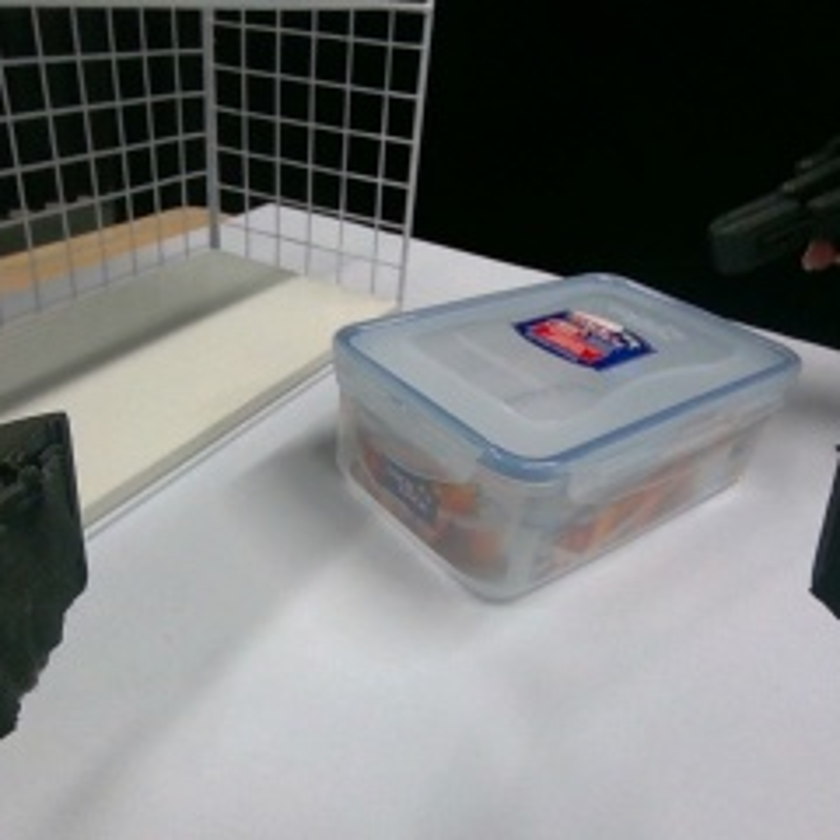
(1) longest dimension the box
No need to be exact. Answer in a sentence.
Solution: The longest side of the box is approximately 20 cm.
